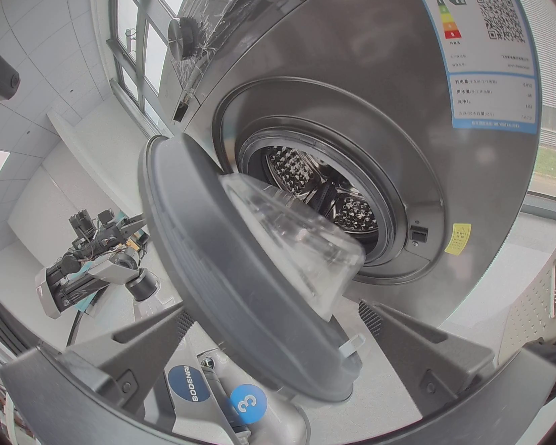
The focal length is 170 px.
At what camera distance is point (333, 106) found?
0.127m

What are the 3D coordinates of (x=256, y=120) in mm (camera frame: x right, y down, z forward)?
(-27, -130, 200)

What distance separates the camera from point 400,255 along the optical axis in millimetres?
223

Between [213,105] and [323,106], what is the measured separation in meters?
0.178

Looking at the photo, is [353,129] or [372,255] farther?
[372,255]

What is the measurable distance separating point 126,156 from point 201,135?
326.1 cm

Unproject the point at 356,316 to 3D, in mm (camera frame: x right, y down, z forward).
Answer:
(273, 333, 538)

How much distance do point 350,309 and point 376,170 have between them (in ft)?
1.874

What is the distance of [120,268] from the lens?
33.5 cm

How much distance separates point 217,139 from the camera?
0.301 metres

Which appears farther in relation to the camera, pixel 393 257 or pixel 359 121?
pixel 393 257

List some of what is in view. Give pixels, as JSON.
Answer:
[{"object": "door", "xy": [234, 272]}, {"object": "basket", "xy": [543, 298]}]

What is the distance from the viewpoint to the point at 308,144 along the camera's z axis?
18.5 cm

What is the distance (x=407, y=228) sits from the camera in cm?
17.9

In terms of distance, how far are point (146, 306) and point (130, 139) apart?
3303 mm

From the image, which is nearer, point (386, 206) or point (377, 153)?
point (377, 153)

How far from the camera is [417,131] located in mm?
96

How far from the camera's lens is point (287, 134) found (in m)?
0.192
